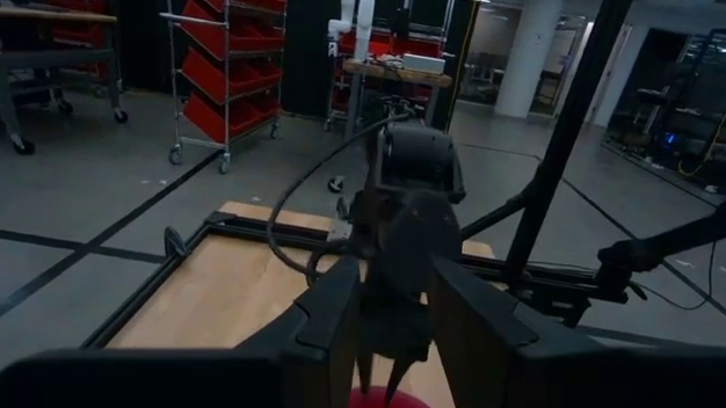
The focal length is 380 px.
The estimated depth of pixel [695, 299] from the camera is 228 centimeters.
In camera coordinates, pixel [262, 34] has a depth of 323 centimeters.
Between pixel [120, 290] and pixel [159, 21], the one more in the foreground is pixel [120, 290].
